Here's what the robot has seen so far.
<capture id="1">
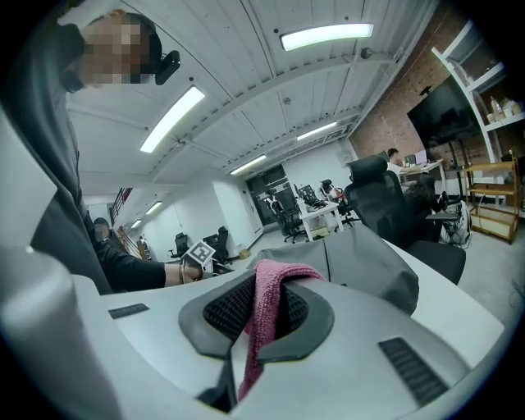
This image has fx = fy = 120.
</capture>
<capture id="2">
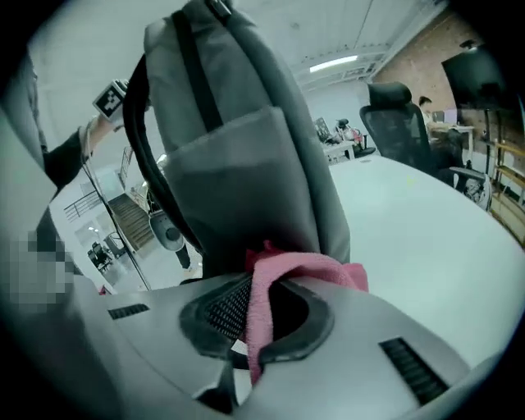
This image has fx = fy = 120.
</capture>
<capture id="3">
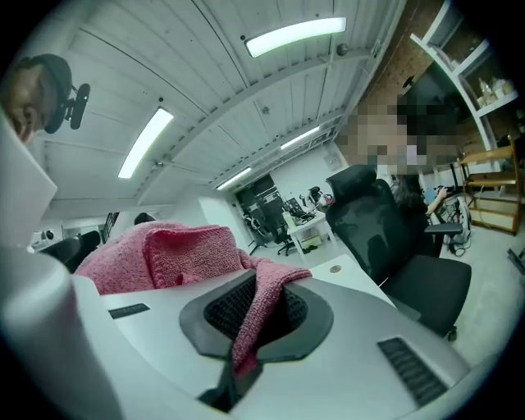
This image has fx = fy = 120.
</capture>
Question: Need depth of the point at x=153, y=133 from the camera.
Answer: 3.4 feet.

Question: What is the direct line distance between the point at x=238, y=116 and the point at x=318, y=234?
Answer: 9.5 feet.

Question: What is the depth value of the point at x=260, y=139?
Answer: 10.2 feet.

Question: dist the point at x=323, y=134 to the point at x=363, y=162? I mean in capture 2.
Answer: 4.3 feet.

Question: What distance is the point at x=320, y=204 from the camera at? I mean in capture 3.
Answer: 8.4 feet.

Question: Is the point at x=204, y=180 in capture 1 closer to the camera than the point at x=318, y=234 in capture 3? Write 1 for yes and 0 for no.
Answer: 0

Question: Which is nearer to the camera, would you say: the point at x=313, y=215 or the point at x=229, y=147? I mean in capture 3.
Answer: The point at x=313, y=215.

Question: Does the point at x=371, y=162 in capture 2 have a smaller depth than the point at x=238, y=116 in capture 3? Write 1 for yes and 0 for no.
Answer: 1

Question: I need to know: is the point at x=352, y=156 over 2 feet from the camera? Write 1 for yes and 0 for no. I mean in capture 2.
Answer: 1

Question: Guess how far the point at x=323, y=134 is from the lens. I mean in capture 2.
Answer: 4.7 feet.

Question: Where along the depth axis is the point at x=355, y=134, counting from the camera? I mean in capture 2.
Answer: 6.0 feet.

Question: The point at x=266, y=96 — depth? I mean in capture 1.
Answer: 5.9 feet.

